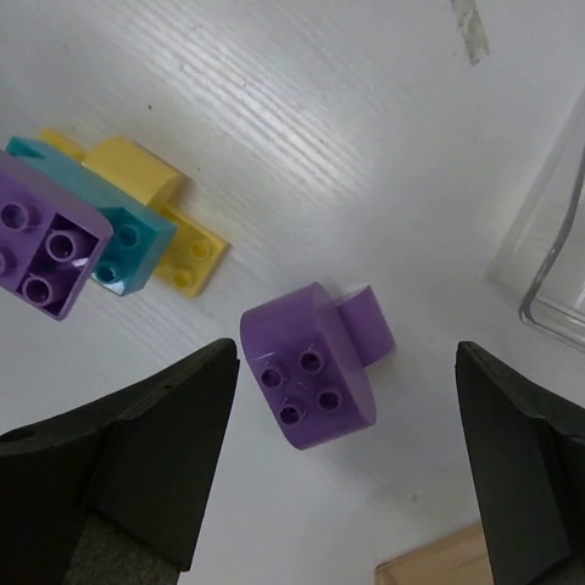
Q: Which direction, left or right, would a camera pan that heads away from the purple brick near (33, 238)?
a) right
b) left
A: a
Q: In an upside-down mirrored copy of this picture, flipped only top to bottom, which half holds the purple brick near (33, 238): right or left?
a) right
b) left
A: b
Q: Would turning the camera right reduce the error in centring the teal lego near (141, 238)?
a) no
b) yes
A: a
